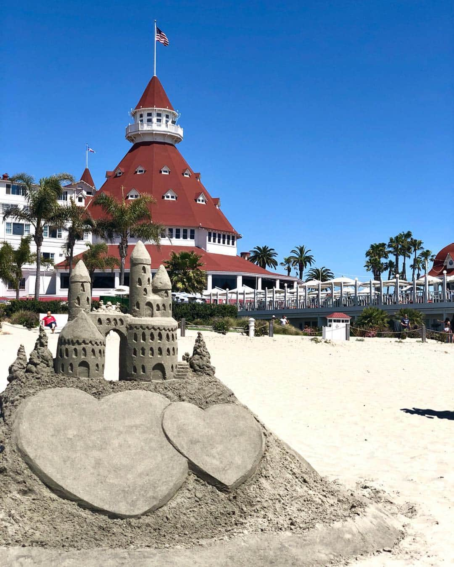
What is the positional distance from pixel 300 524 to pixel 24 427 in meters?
3.47

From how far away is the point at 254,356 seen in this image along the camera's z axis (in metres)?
22.4

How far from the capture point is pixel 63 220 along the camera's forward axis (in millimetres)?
38062

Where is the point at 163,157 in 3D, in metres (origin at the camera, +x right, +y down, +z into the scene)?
(-6.46, -12.90, 63.09)

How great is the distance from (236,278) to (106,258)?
12.4 metres

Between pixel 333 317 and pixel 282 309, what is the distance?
35.7 feet

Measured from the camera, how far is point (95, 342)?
27.7 ft

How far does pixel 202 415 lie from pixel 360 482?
2.80 metres

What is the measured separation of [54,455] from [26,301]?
29873 millimetres

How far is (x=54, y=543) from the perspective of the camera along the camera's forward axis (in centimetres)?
663

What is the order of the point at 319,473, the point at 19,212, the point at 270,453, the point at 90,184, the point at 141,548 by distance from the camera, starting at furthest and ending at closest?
the point at 90,184, the point at 19,212, the point at 319,473, the point at 270,453, the point at 141,548

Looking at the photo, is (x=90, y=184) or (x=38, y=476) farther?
(x=90, y=184)

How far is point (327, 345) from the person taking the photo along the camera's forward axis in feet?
85.7

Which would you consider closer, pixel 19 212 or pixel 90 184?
pixel 19 212

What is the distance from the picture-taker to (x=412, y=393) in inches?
637

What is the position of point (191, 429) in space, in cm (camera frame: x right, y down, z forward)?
(-44, 183, 777)

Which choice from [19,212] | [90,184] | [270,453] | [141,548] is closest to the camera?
[141,548]

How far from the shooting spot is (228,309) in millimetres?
39125

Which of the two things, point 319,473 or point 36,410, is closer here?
point 36,410

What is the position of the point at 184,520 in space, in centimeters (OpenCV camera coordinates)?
(-48, 270, 705)

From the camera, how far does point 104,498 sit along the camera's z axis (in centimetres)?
692

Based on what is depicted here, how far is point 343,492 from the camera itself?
8164 mm

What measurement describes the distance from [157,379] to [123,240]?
3255 cm
